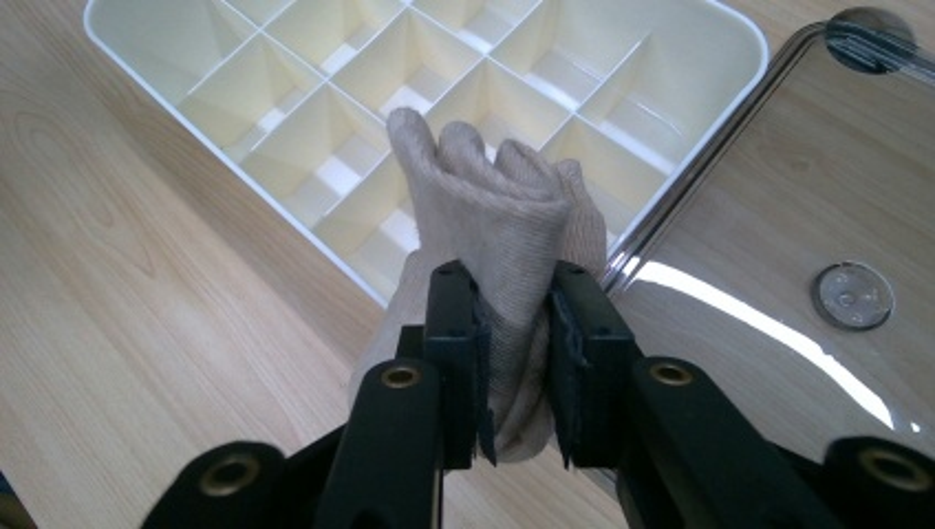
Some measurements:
* **the small round disc grip opening (cm):** 3.8
* **d(the shiny metal tray at pixel (775, 186), the small round disc at pixel (852, 298)) (cm):** 6.9
